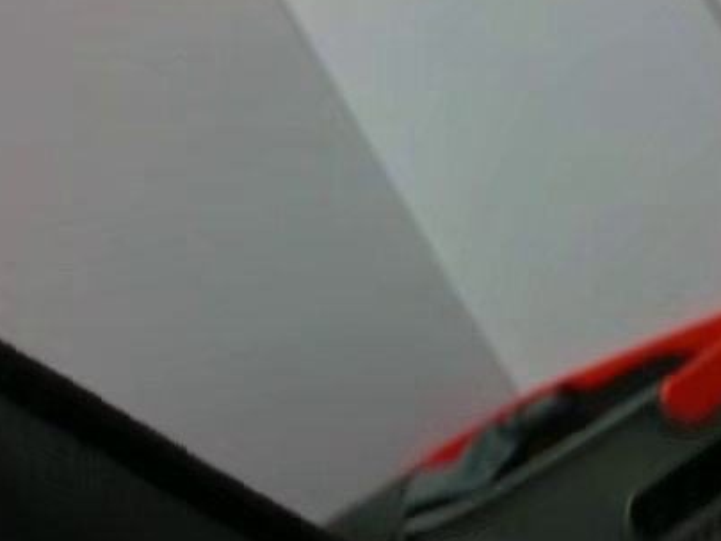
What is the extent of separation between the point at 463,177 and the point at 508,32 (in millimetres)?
144

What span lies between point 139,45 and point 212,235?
0.552 feet

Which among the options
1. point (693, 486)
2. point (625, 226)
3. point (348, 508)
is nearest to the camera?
point (693, 486)

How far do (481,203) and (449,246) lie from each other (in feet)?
0.24

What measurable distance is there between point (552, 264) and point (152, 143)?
32.8 cm

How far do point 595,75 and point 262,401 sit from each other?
0.35 meters

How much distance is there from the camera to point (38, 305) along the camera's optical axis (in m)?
0.80

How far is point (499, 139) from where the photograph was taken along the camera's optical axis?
0.77m

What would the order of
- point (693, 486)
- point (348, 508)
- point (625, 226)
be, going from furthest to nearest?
point (348, 508), point (625, 226), point (693, 486)

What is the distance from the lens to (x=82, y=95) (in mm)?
858

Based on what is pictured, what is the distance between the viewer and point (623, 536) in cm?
48.8

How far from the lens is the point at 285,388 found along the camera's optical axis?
0.84 meters

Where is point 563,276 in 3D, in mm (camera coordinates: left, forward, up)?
(-147, 776, -4)

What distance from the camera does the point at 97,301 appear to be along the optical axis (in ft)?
2.67

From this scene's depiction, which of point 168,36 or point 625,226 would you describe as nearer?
point 625,226

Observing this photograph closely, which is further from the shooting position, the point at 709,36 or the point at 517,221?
the point at 517,221

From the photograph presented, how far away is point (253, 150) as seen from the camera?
0.89 m

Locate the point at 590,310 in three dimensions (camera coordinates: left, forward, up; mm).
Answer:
(-165, 767, -29)

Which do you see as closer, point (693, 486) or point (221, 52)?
point (693, 486)

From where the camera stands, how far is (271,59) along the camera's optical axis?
918 mm

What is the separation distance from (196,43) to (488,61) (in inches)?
10.94

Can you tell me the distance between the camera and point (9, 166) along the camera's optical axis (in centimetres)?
82.3

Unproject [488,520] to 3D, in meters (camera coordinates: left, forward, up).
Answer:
(-0.058, 0.481, -0.113)
